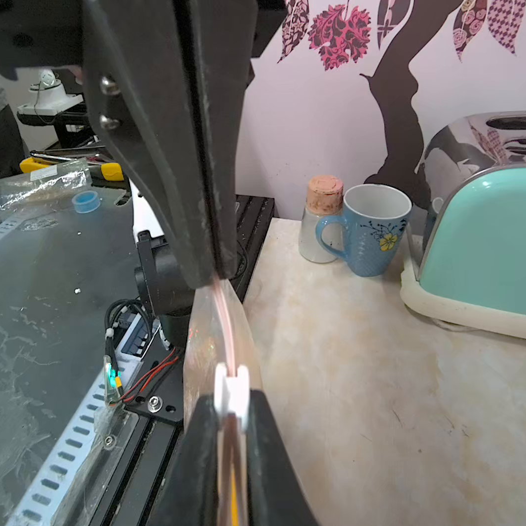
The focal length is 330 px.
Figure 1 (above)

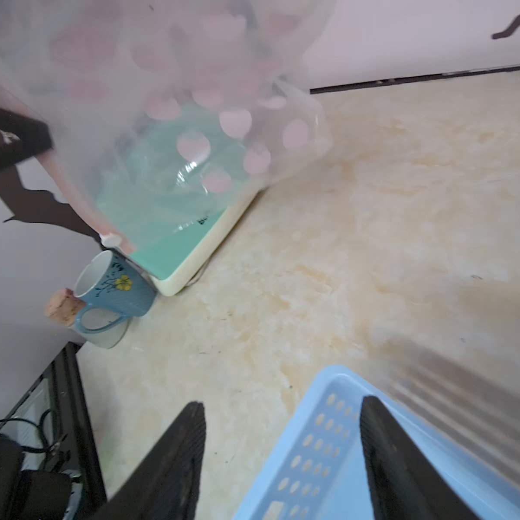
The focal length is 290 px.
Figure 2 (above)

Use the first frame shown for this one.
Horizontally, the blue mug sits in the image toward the right.
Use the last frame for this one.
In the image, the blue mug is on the left.
